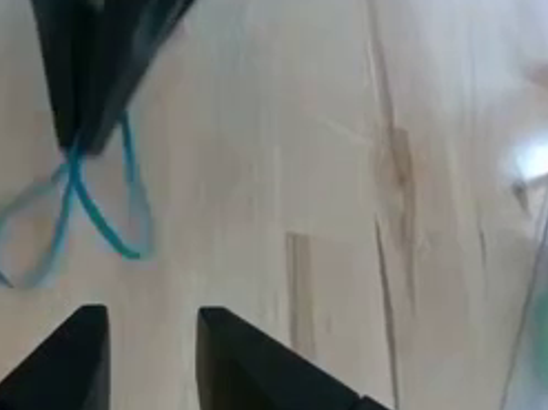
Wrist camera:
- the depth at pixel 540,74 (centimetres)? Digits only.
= 42.2
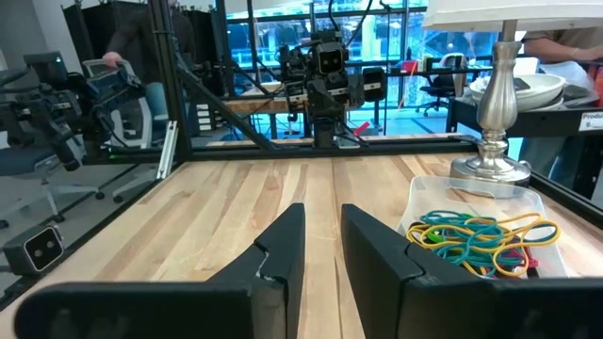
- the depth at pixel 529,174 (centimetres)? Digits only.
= 51.0
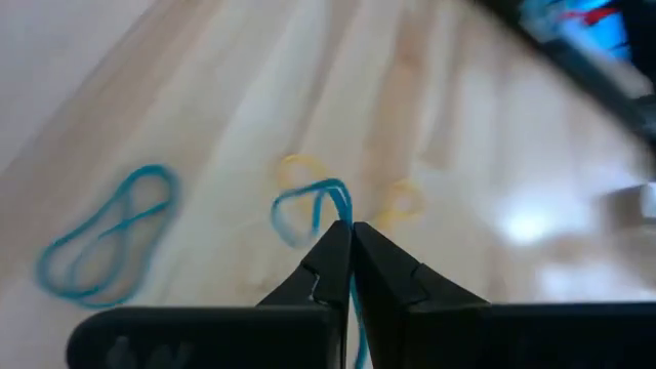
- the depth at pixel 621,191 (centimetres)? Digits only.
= 42.4
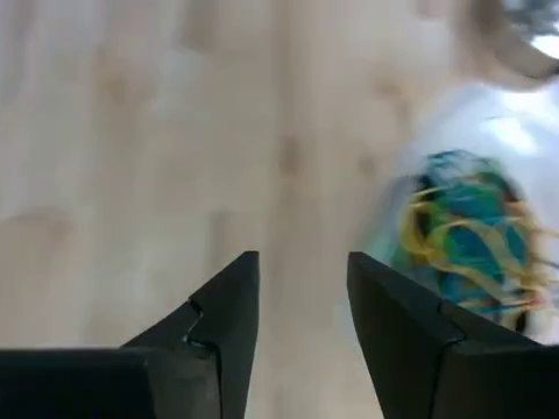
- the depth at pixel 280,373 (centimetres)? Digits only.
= 25.5
